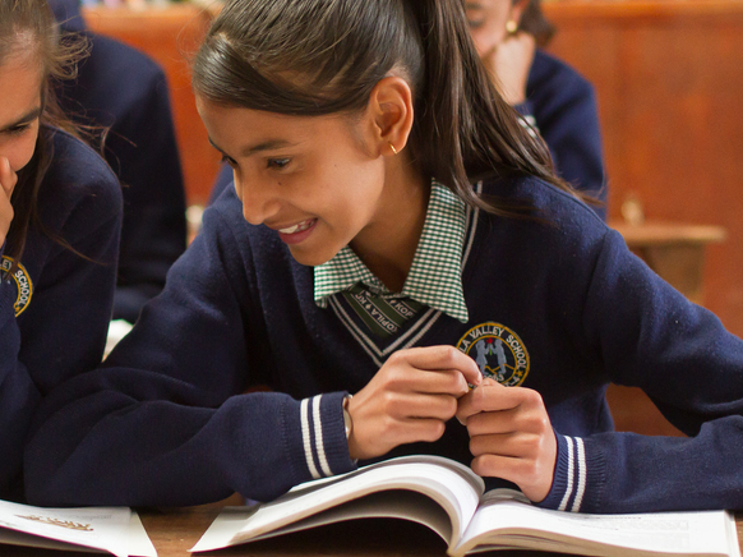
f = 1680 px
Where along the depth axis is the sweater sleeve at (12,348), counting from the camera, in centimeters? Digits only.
146.4
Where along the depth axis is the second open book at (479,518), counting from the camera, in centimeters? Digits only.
126.6
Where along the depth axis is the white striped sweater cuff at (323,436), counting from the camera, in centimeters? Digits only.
134.9
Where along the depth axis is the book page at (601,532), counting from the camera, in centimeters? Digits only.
126.1
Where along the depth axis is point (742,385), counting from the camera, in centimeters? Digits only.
138.9
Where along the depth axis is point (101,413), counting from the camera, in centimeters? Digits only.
143.9
